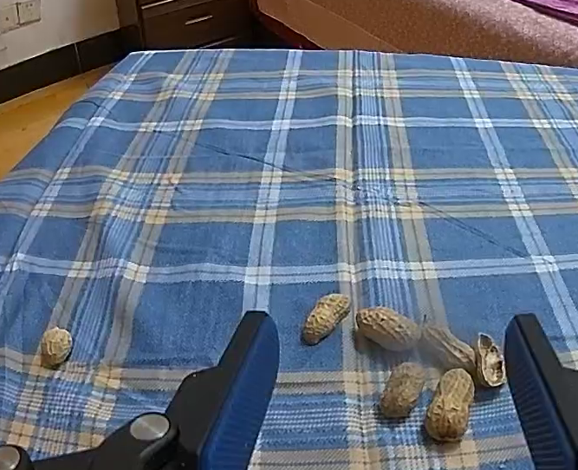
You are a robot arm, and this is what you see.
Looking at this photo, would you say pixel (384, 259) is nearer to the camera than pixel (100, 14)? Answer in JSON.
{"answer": true}

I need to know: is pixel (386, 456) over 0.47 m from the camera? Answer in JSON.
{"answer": false}

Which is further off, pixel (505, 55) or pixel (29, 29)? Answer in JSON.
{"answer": "pixel (29, 29)"}

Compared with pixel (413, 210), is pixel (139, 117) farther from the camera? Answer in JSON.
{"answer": true}

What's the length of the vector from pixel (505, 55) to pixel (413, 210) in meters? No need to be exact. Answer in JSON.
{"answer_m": 0.74}

